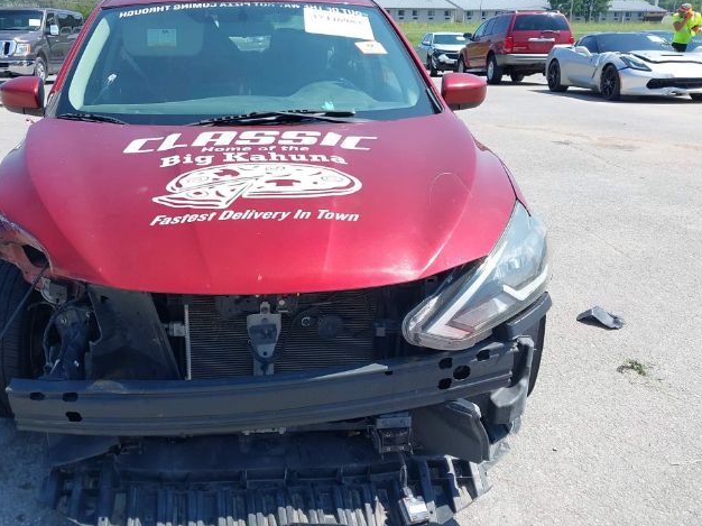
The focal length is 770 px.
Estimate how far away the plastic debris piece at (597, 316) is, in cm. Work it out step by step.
Edge pixels: (578, 314), (623, 326)
Real size ≈ 25.3 cm
Apparent size = √((623 − 578)² + (326 − 314)²) = 47 px
Depth = focal length × real size ÷ apparent size = 770 × 25.3 ÷ 47 = 414.5 cm
